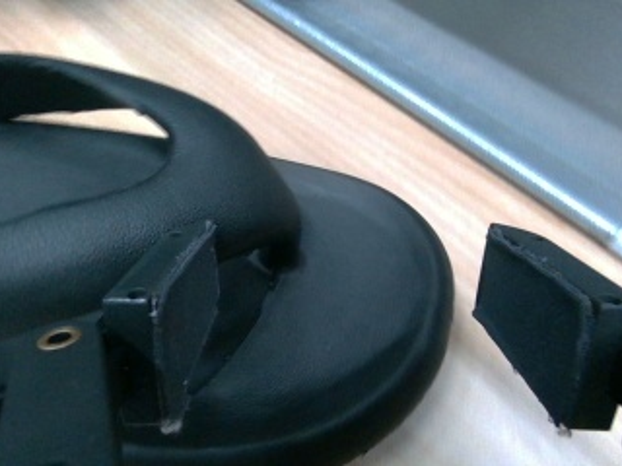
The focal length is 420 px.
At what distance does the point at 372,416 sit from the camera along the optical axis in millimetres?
104

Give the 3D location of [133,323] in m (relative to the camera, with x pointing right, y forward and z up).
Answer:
(-0.027, 0.064, -0.014)

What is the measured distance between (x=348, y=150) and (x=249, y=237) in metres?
0.097

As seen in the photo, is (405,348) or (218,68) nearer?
(405,348)

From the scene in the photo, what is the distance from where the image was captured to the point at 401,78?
0.220 m

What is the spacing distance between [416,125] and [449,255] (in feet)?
0.245

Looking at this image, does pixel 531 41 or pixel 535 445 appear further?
pixel 531 41

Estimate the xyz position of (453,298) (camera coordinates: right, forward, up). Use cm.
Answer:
(4.8, 14.1, -2.2)

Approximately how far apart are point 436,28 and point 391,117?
0.286ft

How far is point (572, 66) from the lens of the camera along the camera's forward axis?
24.7 centimetres

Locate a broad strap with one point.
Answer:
[205, 166]

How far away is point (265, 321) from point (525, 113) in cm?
17.7

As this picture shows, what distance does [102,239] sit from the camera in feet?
0.296

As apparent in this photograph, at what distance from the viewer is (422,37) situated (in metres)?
0.247

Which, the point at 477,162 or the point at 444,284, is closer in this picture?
the point at 444,284

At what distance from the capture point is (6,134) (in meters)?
0.166

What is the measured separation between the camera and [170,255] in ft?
0.257

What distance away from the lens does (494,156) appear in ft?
0.635
